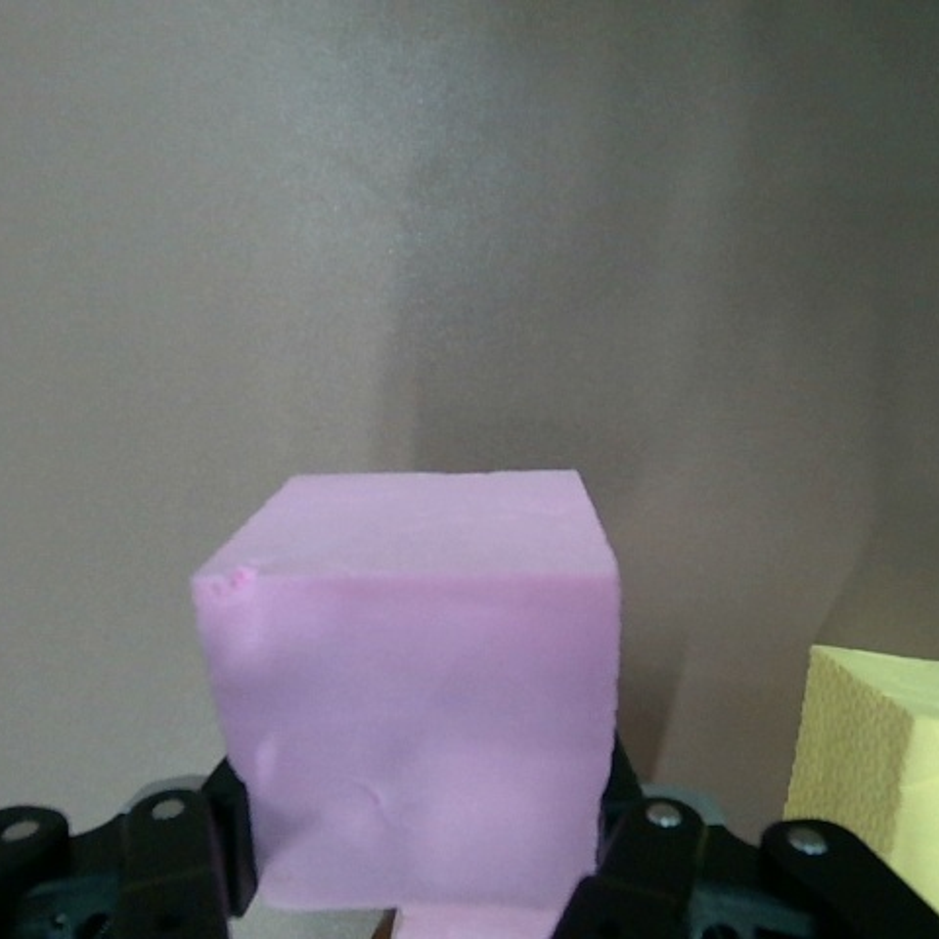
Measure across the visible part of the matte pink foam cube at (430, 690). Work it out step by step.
Physical span ≈ 6.1 cm
Endpoints: (212, 690), (615, 690)
Apparent span = 615 - 212 = 403 px
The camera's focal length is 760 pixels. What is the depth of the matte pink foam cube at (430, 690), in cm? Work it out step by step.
Depth = focal length × physical span / apparent span = 760 × 6.1 / 403 = 11.5 cm
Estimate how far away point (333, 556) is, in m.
0.115
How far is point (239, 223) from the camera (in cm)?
22.5
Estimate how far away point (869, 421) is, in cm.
22.6
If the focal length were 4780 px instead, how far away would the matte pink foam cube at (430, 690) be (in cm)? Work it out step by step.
Depth = focal length × physical span / apparent span = 4780 × 6.1 / 403 = 72.4 cm
